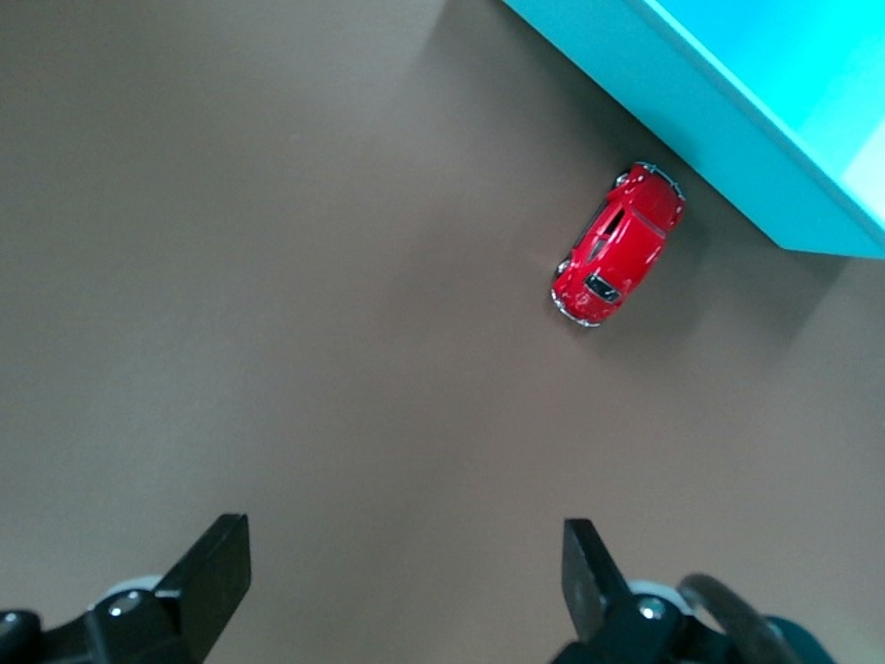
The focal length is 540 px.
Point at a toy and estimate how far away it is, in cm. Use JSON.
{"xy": [618, 245], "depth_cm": 33.3}
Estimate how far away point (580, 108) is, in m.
0.348
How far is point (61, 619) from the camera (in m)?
0.335
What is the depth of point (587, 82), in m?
0.346
